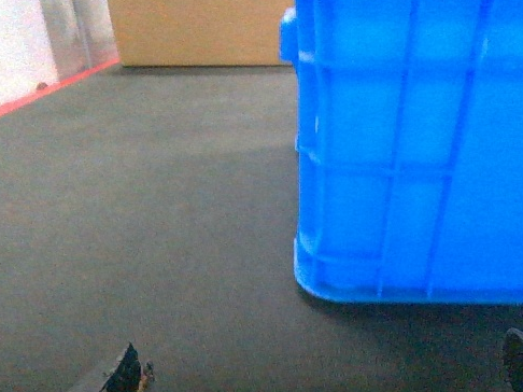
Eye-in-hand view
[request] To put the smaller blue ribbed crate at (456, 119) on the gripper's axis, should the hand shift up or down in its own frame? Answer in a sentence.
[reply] Shift up.
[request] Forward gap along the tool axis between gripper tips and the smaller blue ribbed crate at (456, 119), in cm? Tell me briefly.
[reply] Still 11.6 centimetres.
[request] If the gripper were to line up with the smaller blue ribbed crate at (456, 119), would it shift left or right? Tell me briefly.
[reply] Right!
